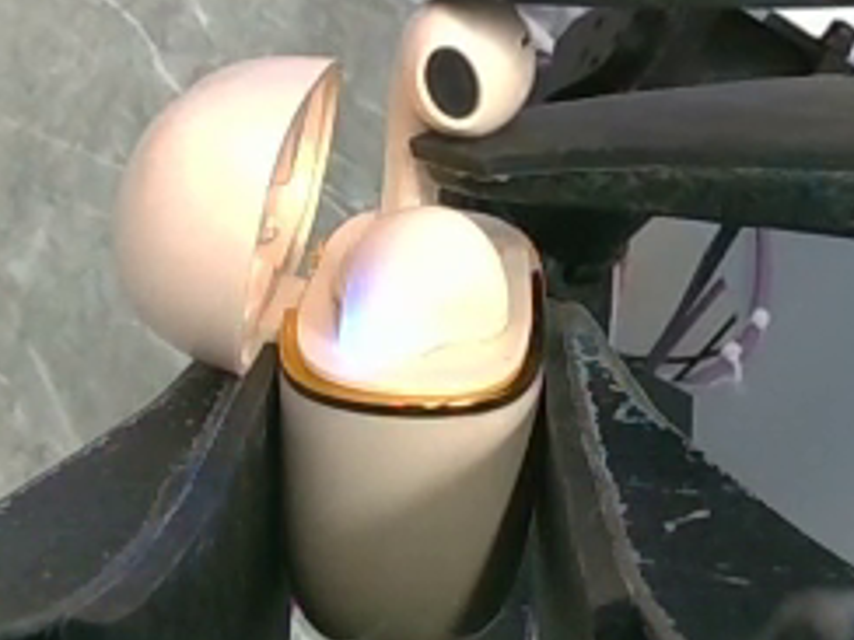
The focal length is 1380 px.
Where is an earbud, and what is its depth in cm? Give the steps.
Position in the image: (467, 61)
Edges: (389, 104), (515, 113)
Size in pixels = sqrt((515 - 389)^2 + (113 - 104)^2) = 126 px
Actual size: about 1.3 cm
Depth = focal length * actual size / size in pixels = 1380 * 1.3 / 126 = 14.2 cm
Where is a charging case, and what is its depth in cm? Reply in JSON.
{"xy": [404, 505], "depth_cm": 10.9}
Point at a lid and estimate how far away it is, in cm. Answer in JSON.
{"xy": [225, 173], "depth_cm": 10.8}
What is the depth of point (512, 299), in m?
0.119
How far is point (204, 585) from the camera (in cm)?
8.6
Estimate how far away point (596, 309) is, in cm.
55.6
